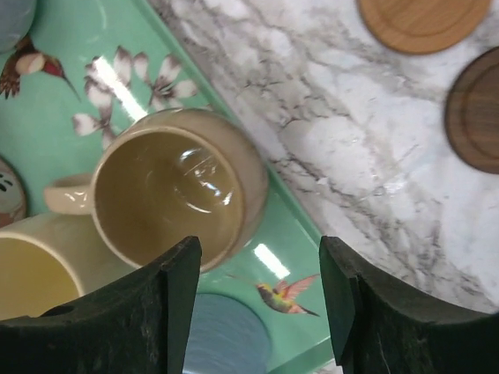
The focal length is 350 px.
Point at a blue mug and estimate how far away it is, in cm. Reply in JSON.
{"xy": [227, 349], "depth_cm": 24.5}
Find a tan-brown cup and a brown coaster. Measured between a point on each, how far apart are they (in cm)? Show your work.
Tan-brown cup: at (182, 173), depth: about 26.2 cm
Brown coaster: at (416, 19), depth: about 23.1 cm
Gap in the image plane: about 19.4 cm
Depth gap = 26.2 - 23.1 = 3.1 cm
Distance = sqrt(gap in the image plane^2 + depth gap^2) = sqrt(19.4^2 + 3.1^2) = 19.6 cm
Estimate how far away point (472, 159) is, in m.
0.250
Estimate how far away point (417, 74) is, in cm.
24.5
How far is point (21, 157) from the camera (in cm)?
27.8
